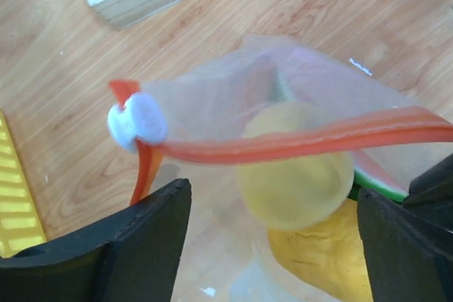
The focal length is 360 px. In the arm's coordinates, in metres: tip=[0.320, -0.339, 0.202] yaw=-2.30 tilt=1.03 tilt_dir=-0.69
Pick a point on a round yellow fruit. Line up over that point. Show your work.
Round yellow fruit: at (321, 254)
Going straight down, the gripper lands at: (286, 198)
Offset right in the picture ≈ 0.024 m
Offset up in the picture ≈ -0.031 m
Picture right, in the arm's axes = (cos(yaw), sin(yaw)) = (cos(-2.30), sin(-2.30)) = (-0.666, -0.746)
Picture up, in the arm's axes = (-sin(yaw), cos(yaw)) = (0.746, -0.666)
Move = offset right × picture right + offset up × picture up = 0.024 × (-0.666, -0.746) + (-0.031) × (0.746, -0.666) = (-0.039, 0.003) m
Target = tip + move = (0.320, -0.339) + (-0.039, 0.003) = (0.281, -0.336) m
Distance to move = √((-0.039)² + 0.003²) = 0.039 m
Lined up before the move (within 0.02 m)? 0.039 ≥ 0.02, so no
